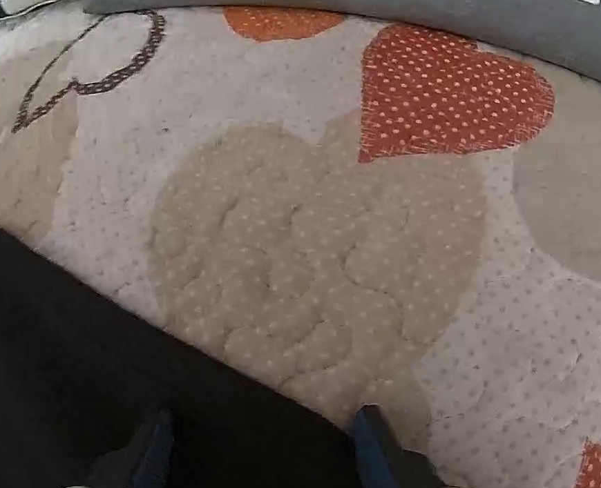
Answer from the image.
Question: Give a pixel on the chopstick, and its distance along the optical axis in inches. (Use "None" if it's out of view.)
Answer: None

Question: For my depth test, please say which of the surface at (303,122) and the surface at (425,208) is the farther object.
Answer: surface at (303,122)

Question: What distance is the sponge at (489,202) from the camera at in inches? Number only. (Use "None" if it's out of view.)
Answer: None

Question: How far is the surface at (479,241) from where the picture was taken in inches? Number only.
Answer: 5.1

